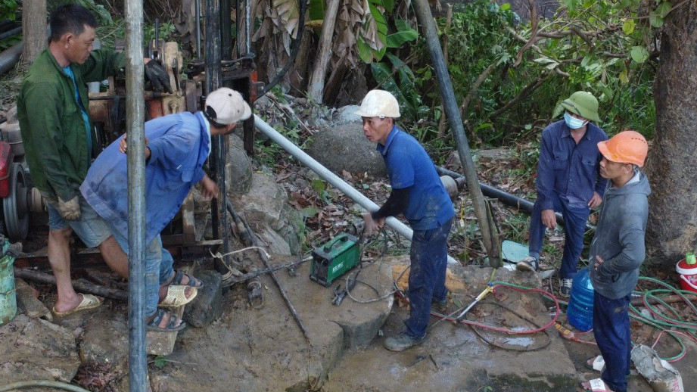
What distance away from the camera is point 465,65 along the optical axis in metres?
9.90

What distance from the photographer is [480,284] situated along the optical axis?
6105 mm

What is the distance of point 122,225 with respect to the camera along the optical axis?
4.66 metres

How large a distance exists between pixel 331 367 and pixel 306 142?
3.58 m

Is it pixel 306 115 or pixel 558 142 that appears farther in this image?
pixel 306 115

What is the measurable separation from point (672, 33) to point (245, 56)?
3212mm

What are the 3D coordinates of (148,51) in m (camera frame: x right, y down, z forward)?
(-1.29, -0.95, 5.37)

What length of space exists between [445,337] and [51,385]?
2.49 m

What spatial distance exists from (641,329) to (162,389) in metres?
3.45

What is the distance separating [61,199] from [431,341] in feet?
8.26

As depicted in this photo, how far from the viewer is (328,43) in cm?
902

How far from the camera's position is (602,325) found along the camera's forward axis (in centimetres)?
486

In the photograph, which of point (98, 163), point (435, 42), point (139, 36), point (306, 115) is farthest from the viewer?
point (306, 115)

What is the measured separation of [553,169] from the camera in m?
5.97

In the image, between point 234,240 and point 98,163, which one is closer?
point 98,163

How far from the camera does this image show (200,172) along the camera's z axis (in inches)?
184

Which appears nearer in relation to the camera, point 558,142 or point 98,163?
point 98,163

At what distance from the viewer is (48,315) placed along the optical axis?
5.01 metres

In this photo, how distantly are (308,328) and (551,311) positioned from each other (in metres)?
1.83

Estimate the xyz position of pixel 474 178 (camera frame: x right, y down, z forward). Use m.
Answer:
(0.94, -0.13, 5.93)

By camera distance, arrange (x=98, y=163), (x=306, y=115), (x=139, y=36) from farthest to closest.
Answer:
(x=306, y=115)
(x=98, y=163)
(x=139, y=36)

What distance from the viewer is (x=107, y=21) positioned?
8409 millimetres

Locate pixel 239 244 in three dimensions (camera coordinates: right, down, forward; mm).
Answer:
(-773, 351, 5886)
